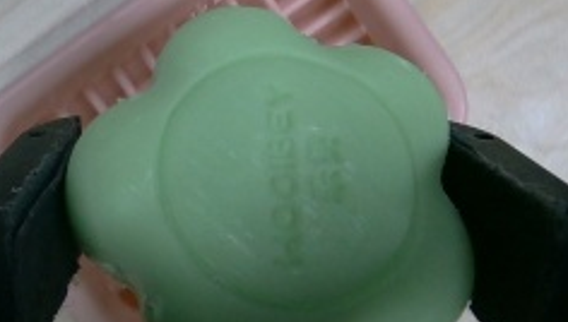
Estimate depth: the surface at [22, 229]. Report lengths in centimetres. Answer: 6.4 cm
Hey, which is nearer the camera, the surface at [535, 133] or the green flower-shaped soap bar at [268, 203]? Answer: the green flower-shaped soap bar at [268, 203]
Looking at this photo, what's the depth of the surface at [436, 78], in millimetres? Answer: 151 mm
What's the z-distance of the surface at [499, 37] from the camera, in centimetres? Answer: 18.6 cm
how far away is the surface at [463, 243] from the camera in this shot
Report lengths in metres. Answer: 0.087 m
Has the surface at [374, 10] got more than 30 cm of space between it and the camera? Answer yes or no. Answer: no
